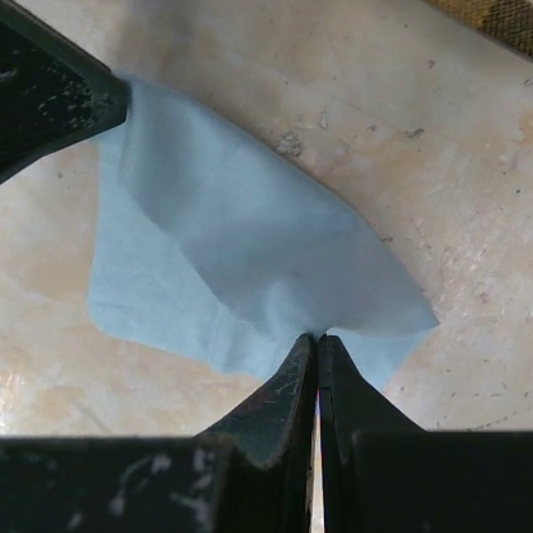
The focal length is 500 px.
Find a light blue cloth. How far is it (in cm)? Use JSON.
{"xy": [228, 256], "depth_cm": 17.1}
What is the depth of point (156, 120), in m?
0.156
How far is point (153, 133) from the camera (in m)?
0.157
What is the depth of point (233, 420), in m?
0.083
